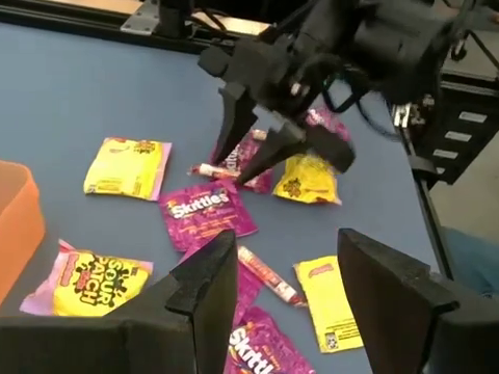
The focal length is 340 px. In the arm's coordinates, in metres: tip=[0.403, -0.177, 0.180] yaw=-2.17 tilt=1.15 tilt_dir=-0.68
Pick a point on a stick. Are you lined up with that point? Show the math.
Stick: at (267, 272)
Going straight down, the gripper lands: below the image
Gap right in the image ≈ 0.030 m
Gap up in the image ≈ 0.096 m
Image right, in the arm's axes = (cos(yaw), sin(yaw)) = (cos(-2.17), sin(-2.17)) = (-0.564, -0.826)
Image up, in the arm's axes = (-sin(yaw), cos(yaw)) = (0.826, -0.564)
Move = gap right × image right + gap up × image up = 0.030 × (-0.564, -0.826) + 0.096 × (0.826, -0.564) = (0.062, -0.079) m
New position = tip + move = (0.403, -0.177) + (0.062, -0.079) = (0.465, -0.256) m
Length of the move = √(0.062² + (-0.079)²) = 0.100 m
Lined up (within 0.02 m)? 0.100 ≥ 0.02, so no
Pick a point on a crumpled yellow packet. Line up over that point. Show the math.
Crumpled yellow packet: at (306, 179)
Going straight down, the gripper lands: below the image
Gap right in the image ≈ 0.072 m
Gap up in the image ≈ 0.208 m
Image right, in the arm's axes = (cos(yaw), sin(yaw)) = (cos(-2.17), sin(-2.17)) = (-0.564, -0.826)
Image up, in the arm's axes = (-sin(yaw), cos(yaw)) = (0.826, -0.564)
Move = gap right × image right + gap up × image up = 0.072 × (-0.564, -0.826) + 0.208 × (0.826, -0.564) = (0.131, -0.177) m
New position = tip + move = (0.403, -0.177) + (0.131, -0.177) = (0.534, -0.354) m
Length of the move = √(0.131² + (-0.177)²) = 0.220 m
Lined up already (within 0.02 m)? 0.220 ≥ 0.02, so no
